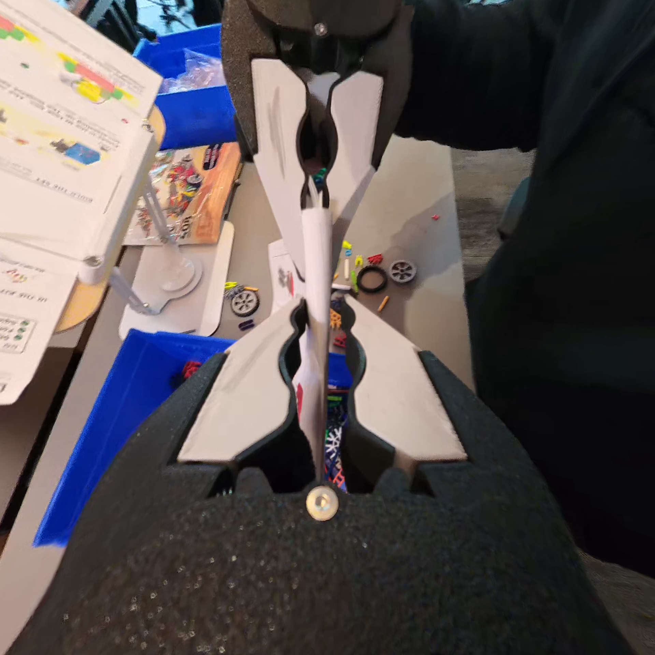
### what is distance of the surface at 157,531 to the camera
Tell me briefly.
0.048 meters or so.

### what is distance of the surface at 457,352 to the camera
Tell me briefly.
0.359 meters or so.

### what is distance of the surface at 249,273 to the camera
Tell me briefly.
0.448 meters or so.

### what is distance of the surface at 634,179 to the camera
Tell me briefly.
0.148 meters or so.

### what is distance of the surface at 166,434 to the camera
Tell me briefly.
0.068 meters or so.

